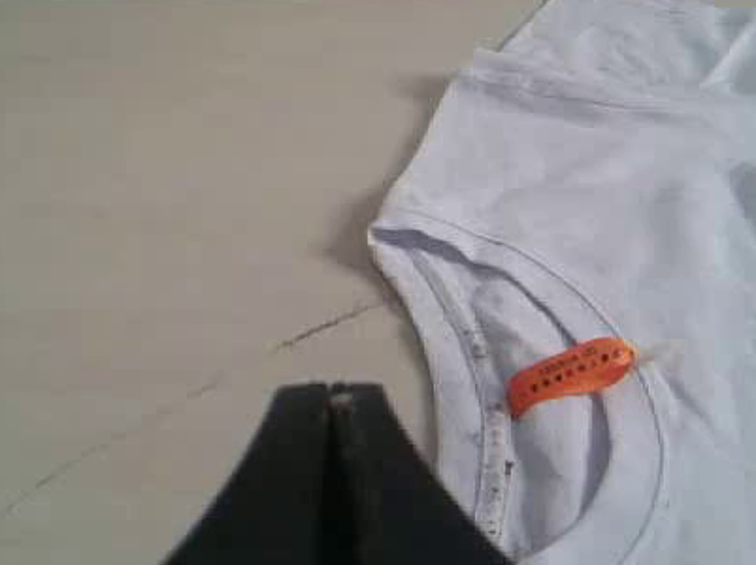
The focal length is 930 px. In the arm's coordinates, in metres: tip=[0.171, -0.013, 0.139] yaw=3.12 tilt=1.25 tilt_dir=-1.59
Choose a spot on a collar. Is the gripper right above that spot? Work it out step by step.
Collar: pixel (472, 362)
Spot straight below the gripper: below the image
Offset right in the image ≈ 0.061 m
Offset up in the image ≈ 0.174 m
Image right, in the arm's axes = (cos(yaw), sin(yaw)) = (cos(3.12), sin(3.12)) = (-1.000, 0.022)
Image up, in the arm's axes = (-sin(yaw), cos(yaw)) = (-0.022, -1.000)
Move = offset right × image right + offset up × image up = 0.061 × (-1.000, 0.022) + 0.174 × (-0.022, -1.000) = (-0.065, -0.173) m
Goal = tip + move = (0.171, -0.013) + (-0.065, -0.173) = (0.106, -0.186) m
Length of the move = √((-0.065)² + (-0.173)²) = 0.185 m
Lined up (within 0.02 m)? 0.185 ≥ 0.02, so no
